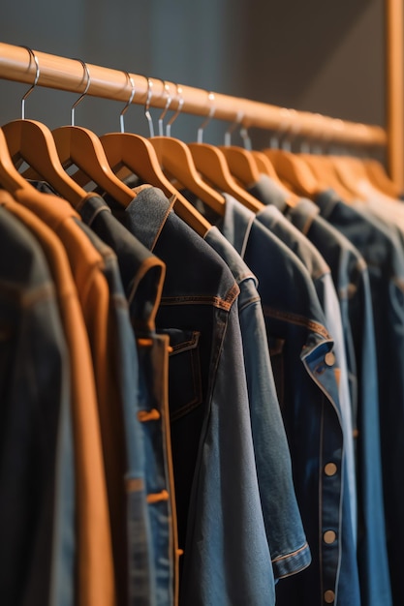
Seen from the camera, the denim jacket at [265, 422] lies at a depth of 1.61 m.
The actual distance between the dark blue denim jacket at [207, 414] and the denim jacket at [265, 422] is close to 0.11 m.
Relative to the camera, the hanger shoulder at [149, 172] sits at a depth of 1.69 m.
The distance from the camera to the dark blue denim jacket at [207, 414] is 1.54 m.
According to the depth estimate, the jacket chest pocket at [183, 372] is 1.60 m from the camera.
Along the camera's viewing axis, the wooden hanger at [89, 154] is 1.64 m out.
